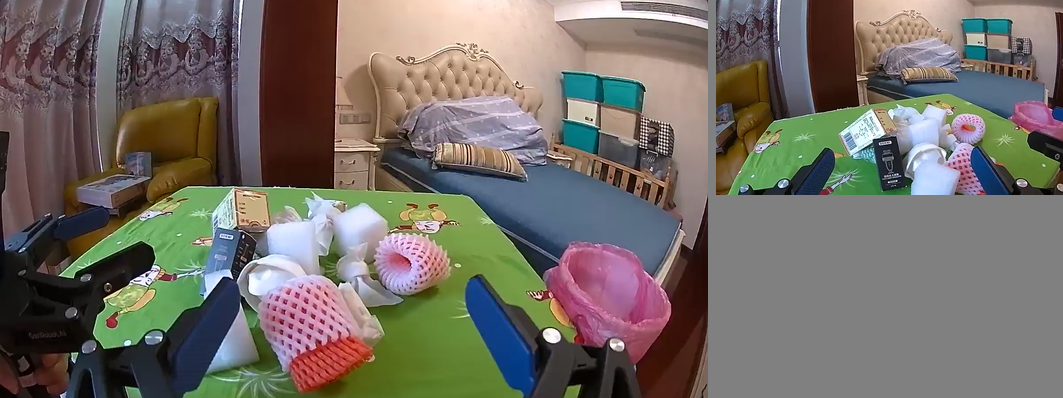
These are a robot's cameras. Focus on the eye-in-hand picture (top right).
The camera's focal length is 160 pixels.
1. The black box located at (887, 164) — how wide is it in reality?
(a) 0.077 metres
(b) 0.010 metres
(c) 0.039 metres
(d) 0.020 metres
(c) 0.039 metres
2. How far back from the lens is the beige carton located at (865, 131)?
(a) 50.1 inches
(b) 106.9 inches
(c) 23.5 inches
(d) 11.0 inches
(d) 11.0 inches
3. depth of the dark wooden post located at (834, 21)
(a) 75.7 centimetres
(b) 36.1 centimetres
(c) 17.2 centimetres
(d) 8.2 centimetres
(a) 75.7 centimetres
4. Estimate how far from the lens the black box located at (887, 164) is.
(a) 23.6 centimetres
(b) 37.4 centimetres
(a) 23.6 centimetres
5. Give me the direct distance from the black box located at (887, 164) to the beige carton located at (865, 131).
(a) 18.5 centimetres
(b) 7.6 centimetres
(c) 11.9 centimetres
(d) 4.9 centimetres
(b) 7.6 centimetres
